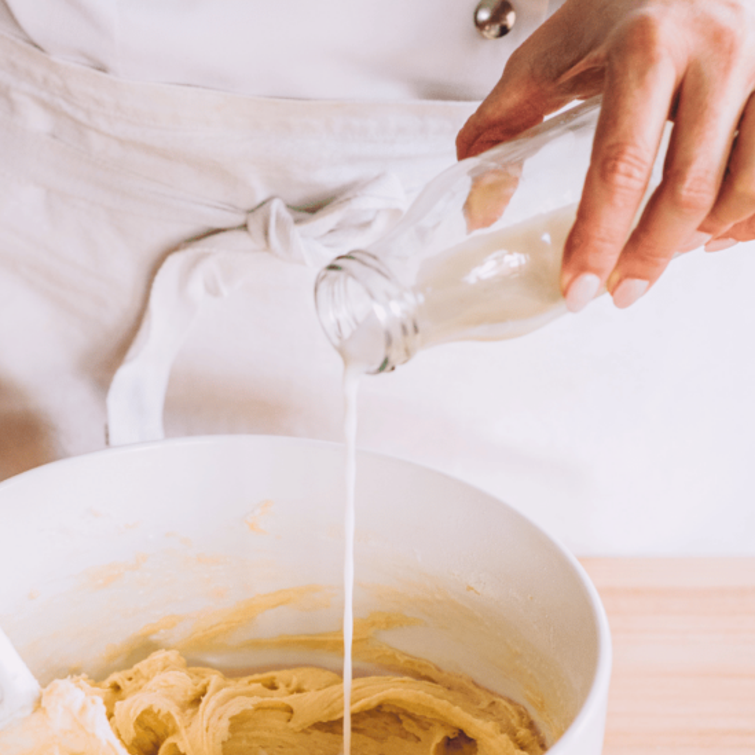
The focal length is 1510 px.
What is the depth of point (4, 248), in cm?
72.7
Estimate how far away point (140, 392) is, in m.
0.728
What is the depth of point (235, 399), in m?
0.770
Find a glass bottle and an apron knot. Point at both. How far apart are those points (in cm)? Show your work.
Glass bottle: at (466, 252), depth ≈ 52.7 cm
Apron knot: at (224, 277), depth ≈ 71.2 cm
Offset across the image ≈ 8.9 cm
Depth offset = 71.2 - 52.7 = 18.5 cm
Straight-line distance = sqrt(offset across the image^2 + depth offset^2) = sqrt(8.9^2 + 18.5^2) = 20.5 cm
